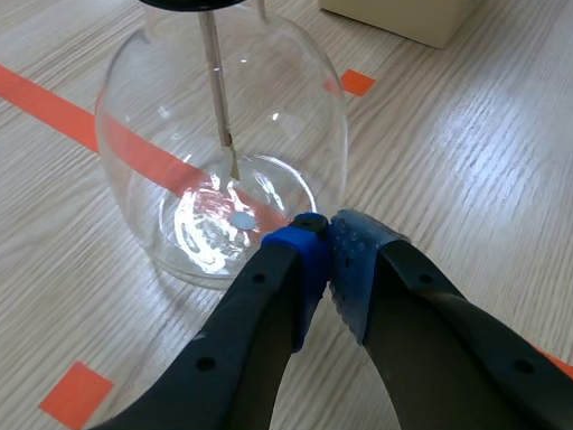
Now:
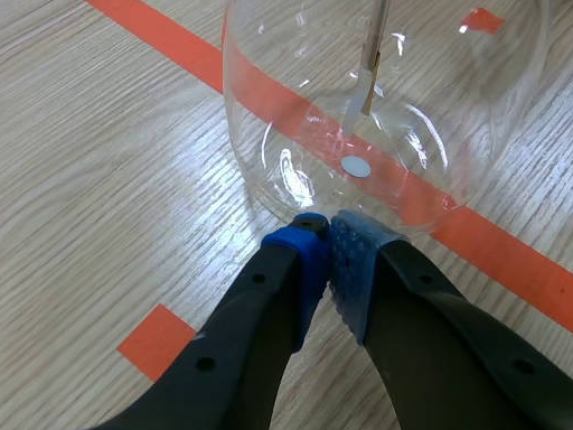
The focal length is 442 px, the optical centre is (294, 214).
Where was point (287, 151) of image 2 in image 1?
[181, 218]
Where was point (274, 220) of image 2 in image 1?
[173, 278]
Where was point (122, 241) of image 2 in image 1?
[43, 310]
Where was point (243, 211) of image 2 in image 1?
[147, 272]
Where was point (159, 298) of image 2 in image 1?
[76, 356]
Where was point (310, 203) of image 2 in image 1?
[204, 257]
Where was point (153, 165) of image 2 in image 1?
[69, 240]
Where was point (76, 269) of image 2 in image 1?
[2, 340]
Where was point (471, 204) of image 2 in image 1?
hidden
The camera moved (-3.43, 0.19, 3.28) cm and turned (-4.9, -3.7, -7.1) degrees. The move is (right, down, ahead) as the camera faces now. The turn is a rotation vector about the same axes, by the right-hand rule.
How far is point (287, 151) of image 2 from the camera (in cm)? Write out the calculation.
In image 1: (181, 218)
Lens distortion: small
Without the rotation = (181, 218) rotated by (4.9, 3.7, 7.1) degrees = (213, 168)
Parallax in x = 213 - 287 = -74 px
Pixels from centre = 213 - 294 = -81 px
Depth = (focal length * move right - pixels from centre * move ahead) / parallax = (442 * (-3.43) - (-81) * 3.28) / (-74) = (-1516.06 - (-265.68)) / (-74) = -1250.38 / (-74) = 16.9 cm
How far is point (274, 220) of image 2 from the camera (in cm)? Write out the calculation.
In image 1: (173, 278)
Lens distortion: small
Without the rotation = (173, 278) rotated by (4.9, 3.7, 7.1) degrees = (199, 226)
Parallax in x = 199 - 274 = -75 px
Pixels from centre = 199 - 294 = -95 px
Depth = (focal length * move right - pixels from centre * move ahead) / parallax = (442 * (-3.43) - (-95) * 3.28) / (-75) = (-1516.06 - (-311.6)) / (-75) = -1204.46 / (-75) = 16.1 cm
